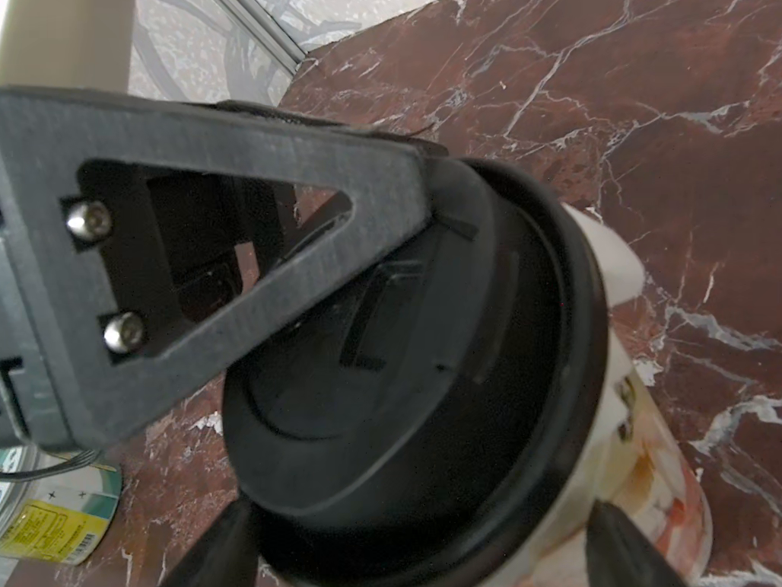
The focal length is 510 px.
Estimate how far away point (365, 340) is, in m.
0.10
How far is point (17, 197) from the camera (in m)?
0.09
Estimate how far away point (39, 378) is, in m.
0.10
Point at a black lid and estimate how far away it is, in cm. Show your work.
Location: (408, 415)
Edges: (271, 564), (583, 240)
Apparent span = sqrt((583 - 271)^2 + (564 - 240)^2) = 450 px
Actual span: about 7.9 cm
Distance from the camera = focal length * actual span / apparent span = 510 * 7.9 / 450 = 9.0 cm
